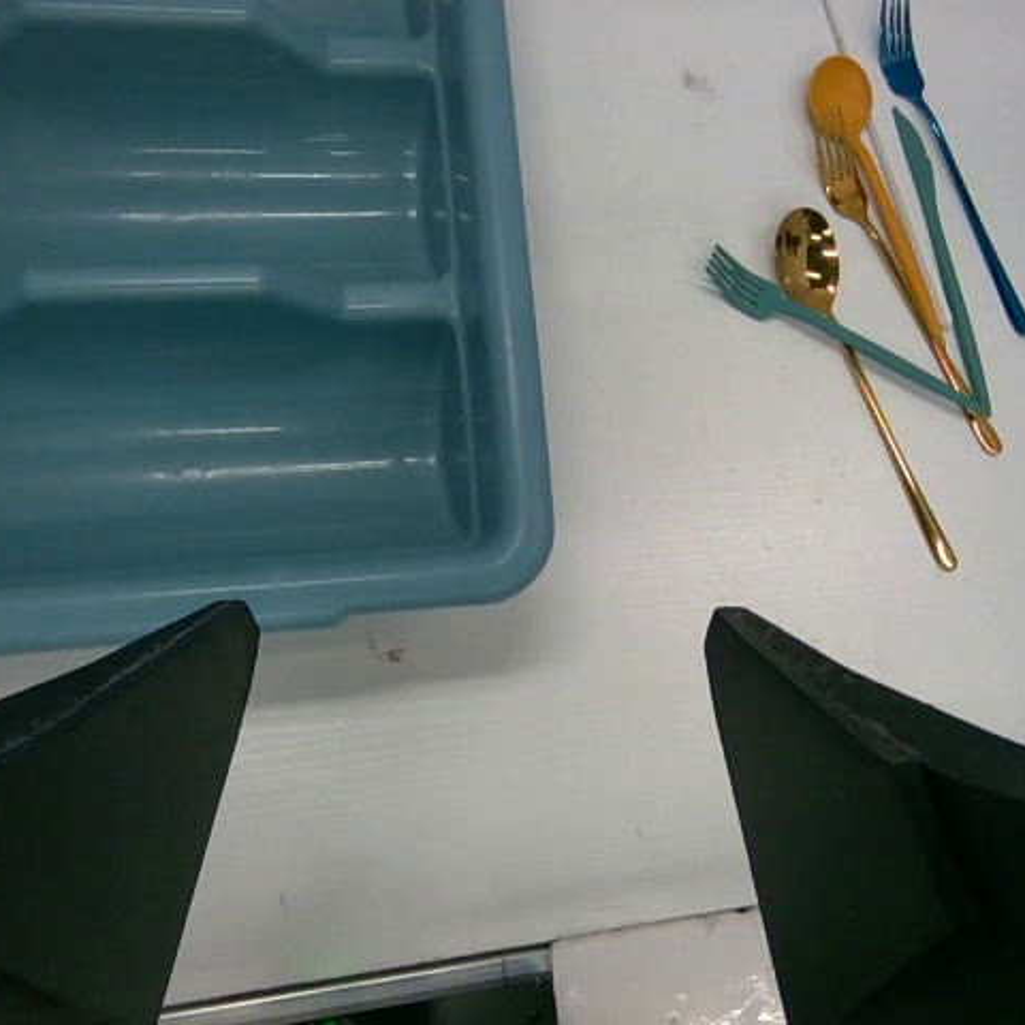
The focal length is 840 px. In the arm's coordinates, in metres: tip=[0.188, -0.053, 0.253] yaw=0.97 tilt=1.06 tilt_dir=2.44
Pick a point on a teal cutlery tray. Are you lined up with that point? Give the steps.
Teal cutlery tray: pixel (515, 319)
Going straight down, the gripper lands at: (407, 649)
Offset right in the picture ~ 0.034 m
Offset up in the picture ~ 0.126 m
Picture right, in the arm's axes = (cos(yaw), sin(yaw)) = (cos(0.97), sin(0.97)) = (0.565, 0.825)
Picture up, in the arm's axes = (-sin(yaw), cos(yaw)) = (-0.825, 0.565)
Move = offset right * picture right + offset up * picture up = 0.034 * (0.565, 0.825) + 0.126 * (-0.825, 0.565) = (-0.085, 0.099) m
New position = tip + move = (0.188, -0.053) + (-0.085, 0.099) = (0.103, 0.046) m
Length of the move = sqrt((-0.085)**2 + 0.099**2) = 0.130 m
Lined up (within 0.02 m)? 0.130 >= 0.02, so no
